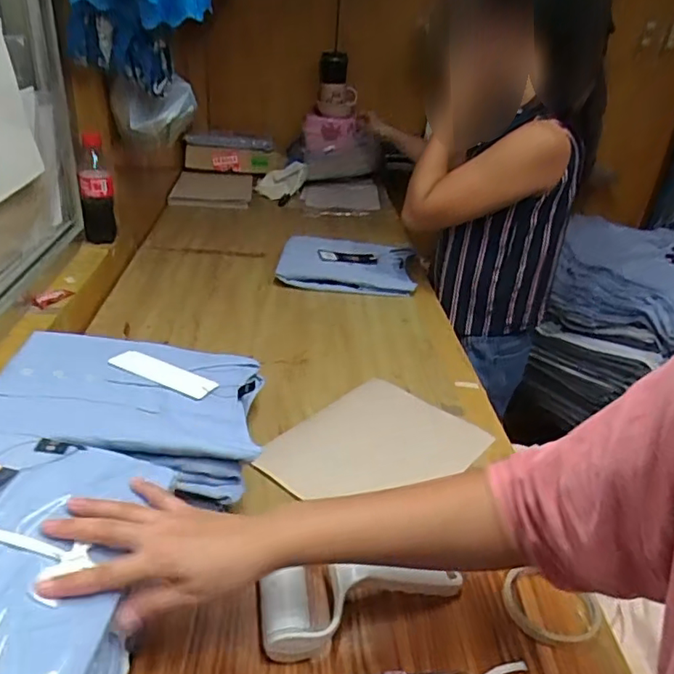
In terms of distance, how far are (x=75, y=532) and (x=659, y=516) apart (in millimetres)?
382

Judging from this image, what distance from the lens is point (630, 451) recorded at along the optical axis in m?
0.32

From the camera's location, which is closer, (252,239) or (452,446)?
(452,446)

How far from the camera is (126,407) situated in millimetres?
578

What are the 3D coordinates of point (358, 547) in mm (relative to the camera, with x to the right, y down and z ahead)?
(17, 163, 437)

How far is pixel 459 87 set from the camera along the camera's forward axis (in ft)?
3.42

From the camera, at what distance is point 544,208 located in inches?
37.96

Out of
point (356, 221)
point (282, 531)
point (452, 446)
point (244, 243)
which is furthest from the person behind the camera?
point (356, 221)

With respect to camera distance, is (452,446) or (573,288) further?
(573,288)

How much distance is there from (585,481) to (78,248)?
912 mm

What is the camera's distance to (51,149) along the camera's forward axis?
2.815 ft

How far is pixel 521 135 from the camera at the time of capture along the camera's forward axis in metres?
0.93

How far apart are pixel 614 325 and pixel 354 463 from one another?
1094 millimetres

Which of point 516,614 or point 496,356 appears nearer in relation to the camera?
point 516,614

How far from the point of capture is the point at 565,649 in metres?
0.52

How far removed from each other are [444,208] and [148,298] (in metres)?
0.55

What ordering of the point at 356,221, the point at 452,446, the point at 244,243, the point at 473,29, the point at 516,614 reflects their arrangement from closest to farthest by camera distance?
the point at 516,614, the point at 452,446, the point at 473,29, the point at 244,243, the point at 356,221

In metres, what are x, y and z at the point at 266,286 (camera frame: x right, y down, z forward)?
(-0.144, -0.104, 1.158)

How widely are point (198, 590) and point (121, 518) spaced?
0.08 meters

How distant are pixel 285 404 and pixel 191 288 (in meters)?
0.42

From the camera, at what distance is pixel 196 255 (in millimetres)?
1227

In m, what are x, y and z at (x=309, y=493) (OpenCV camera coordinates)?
(-0.032, 0.180, 0.649)

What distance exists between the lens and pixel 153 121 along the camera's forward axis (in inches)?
37.79
